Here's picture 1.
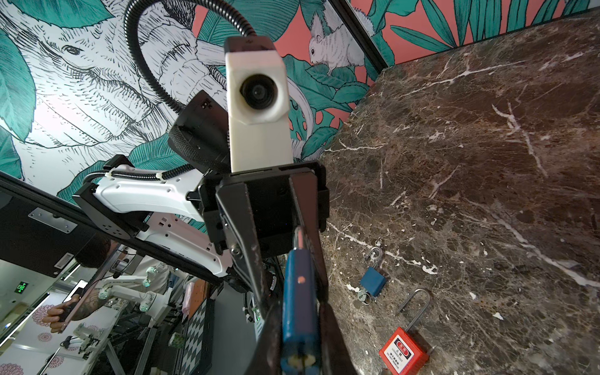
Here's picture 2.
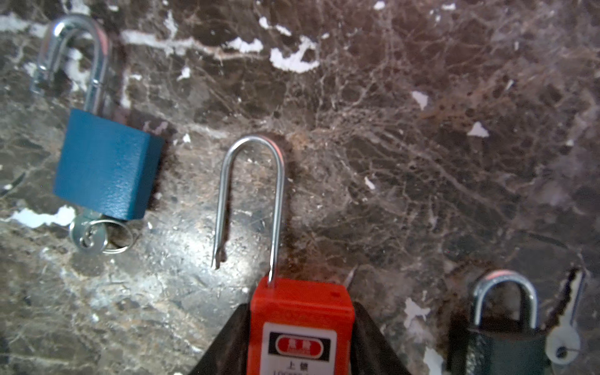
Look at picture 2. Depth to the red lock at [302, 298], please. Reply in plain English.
7.9 centimeters from the camera.
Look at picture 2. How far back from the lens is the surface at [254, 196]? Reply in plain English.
About 9.5 centimeters.
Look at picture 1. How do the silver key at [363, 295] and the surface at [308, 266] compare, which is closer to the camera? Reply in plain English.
Closer: the surface at [308, 266]
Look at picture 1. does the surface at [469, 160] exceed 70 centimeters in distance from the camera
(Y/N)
N
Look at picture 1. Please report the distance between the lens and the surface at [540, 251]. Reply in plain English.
Estimated at 23.5 centimeters.
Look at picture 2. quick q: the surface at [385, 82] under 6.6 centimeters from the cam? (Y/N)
N
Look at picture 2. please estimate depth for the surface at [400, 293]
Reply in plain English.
Close to 9.5 centimeters.
